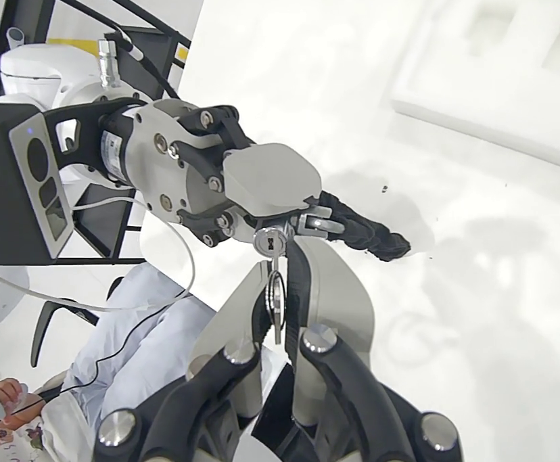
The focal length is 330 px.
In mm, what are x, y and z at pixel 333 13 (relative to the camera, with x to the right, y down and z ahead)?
(76, -321, 488)

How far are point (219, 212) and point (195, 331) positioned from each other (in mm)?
629

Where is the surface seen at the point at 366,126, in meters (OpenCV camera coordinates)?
(0.115, -0.145, 0.452)

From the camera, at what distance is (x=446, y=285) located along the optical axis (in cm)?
37.9

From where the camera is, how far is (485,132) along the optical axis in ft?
1.143

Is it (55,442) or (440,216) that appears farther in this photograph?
(55,442)

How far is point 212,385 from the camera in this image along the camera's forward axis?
2.88 inches

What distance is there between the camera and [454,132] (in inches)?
15.33

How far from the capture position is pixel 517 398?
1.070ft

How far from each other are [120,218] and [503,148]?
107.7 centimetres

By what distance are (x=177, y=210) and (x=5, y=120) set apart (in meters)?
0.102

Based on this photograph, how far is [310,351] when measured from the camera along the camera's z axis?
3.09 inches

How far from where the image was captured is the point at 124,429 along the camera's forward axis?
0.223 ft

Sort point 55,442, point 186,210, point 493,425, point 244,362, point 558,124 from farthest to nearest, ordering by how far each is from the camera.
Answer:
point 55,442 > point 493,425 > point 558,124 > point 186,210 > point 244,362

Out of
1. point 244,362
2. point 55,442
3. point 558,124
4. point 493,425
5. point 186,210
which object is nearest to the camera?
point 244,362

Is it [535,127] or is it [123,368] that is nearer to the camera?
[535,127]

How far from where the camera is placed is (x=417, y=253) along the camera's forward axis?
0.401 meters

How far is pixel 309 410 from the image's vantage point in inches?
3.46

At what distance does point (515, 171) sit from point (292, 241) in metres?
0.351

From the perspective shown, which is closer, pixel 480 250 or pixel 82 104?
pixel 82 104

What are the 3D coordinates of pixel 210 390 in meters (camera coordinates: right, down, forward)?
(-0.017, 0.037, 0.072)

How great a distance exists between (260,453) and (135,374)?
436 millimetres

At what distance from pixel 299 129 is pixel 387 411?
0.484 m
